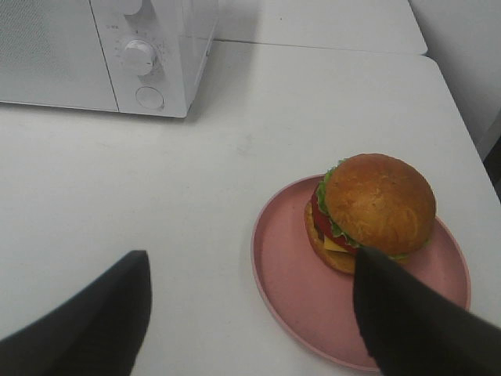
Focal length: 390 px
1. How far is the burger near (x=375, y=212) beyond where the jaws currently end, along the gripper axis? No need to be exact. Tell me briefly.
About 19cm.
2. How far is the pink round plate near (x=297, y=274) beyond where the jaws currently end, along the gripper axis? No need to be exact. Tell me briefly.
22cm in the pointing direction.
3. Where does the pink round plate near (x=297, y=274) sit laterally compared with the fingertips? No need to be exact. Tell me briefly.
5cm right, roughly.
